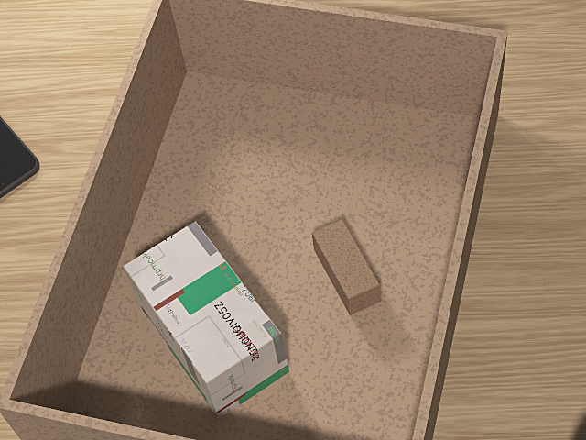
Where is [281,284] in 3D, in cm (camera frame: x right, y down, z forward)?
(-1.0, 5.4, 104.0)

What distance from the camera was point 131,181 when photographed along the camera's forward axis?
105.8cm

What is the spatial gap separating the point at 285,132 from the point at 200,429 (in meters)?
0.289

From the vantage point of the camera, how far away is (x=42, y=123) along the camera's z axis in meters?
1.147

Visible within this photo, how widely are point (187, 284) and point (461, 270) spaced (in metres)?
0.214

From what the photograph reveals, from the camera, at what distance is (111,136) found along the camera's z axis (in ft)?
3.247

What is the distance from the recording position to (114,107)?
1.001m

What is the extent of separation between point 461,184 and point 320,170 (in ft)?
0.412

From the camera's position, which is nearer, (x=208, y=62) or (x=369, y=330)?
(x=369, y=330)

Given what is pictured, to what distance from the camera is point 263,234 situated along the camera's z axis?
3.497 feet

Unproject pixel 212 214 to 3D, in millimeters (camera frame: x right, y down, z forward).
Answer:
(-70, -4, 1079)

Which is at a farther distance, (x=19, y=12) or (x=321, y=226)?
(x=19, y=12)

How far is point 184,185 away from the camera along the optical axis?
1.097m

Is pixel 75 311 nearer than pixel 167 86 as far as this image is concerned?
Yes

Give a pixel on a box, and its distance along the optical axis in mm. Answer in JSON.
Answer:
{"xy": [346, 267], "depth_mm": 1007}

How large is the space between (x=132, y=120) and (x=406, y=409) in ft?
1.077

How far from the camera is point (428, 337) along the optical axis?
1005mm

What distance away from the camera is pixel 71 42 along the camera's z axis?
1193 millimetres
